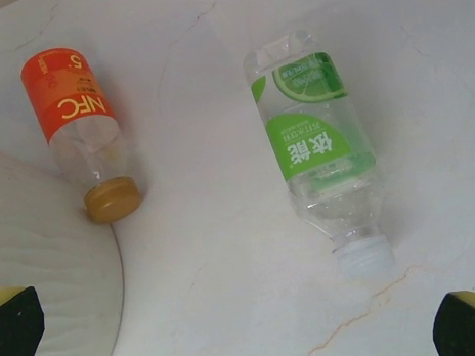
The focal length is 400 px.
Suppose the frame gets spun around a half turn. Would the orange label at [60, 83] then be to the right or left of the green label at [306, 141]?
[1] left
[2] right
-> [2]
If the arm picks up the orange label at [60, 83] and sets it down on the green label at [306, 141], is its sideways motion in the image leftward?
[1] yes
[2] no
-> [2]
